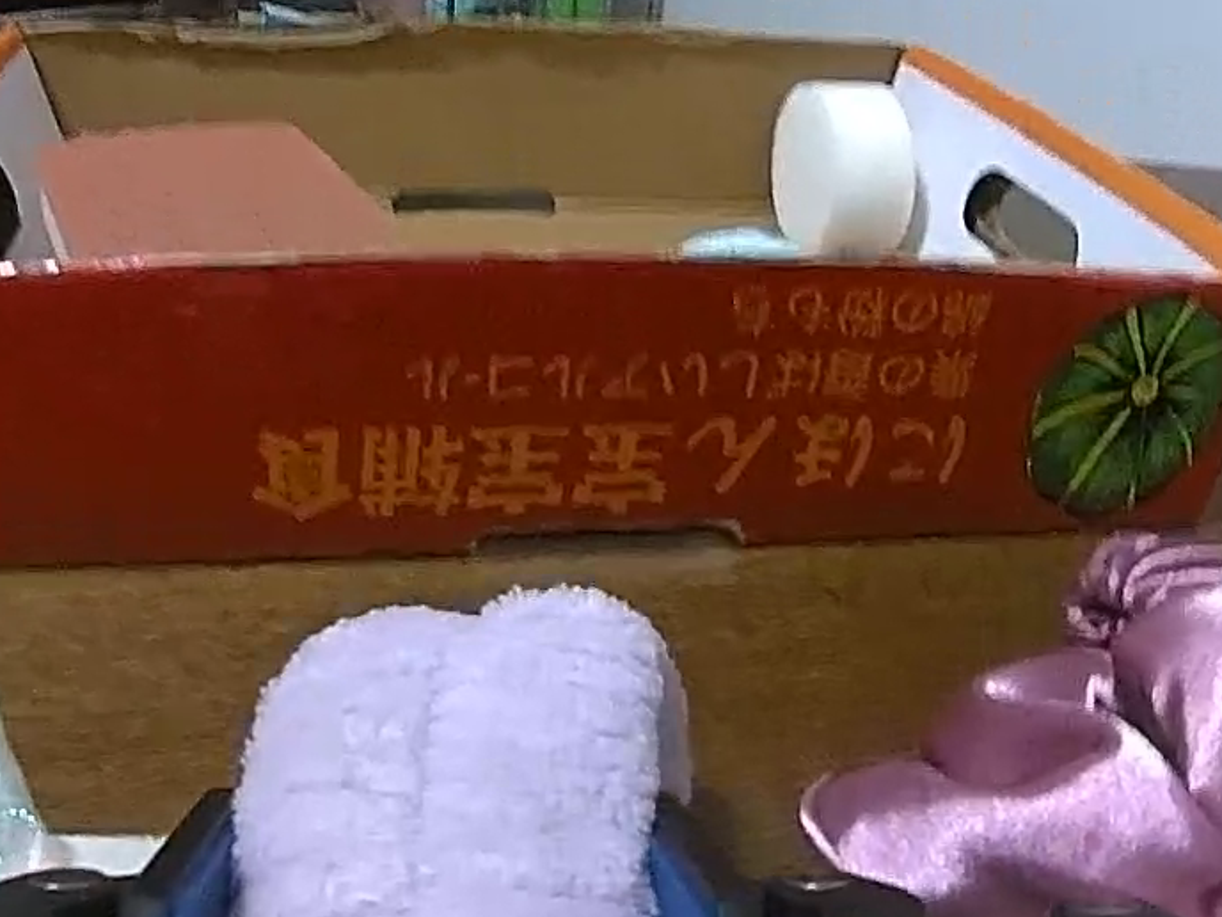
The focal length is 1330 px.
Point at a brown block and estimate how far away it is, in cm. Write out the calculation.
Pixel: (205, 189)
Edge pixels: (43, 193), (372, 193)
Apparent size = 372 - 43 = 329 px
Physical size ≈ 7.9 cm
Depth = focal length × physical size / apparent size = 1330 × 7.9 / 329 = 31.9 cm
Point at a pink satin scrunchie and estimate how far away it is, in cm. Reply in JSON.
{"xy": [1164, 784], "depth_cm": 14.6}
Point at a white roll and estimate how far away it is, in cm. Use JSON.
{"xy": [844, 169], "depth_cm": 41.4}
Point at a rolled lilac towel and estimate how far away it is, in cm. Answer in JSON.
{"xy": [453, 731], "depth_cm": 13.3}
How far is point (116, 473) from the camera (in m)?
0.261
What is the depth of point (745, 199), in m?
0.484
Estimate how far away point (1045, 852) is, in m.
0.149
